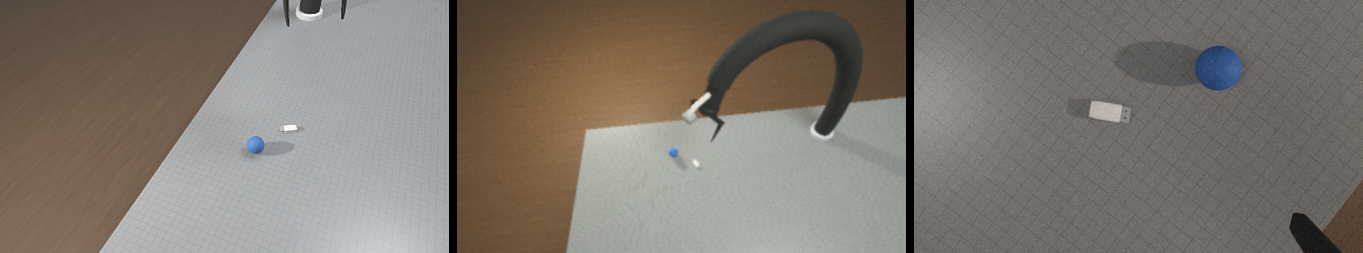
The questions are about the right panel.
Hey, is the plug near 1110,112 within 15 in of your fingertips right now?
yep
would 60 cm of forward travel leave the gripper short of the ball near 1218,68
nope
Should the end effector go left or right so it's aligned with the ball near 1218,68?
It's right for the ball near 1218,68.
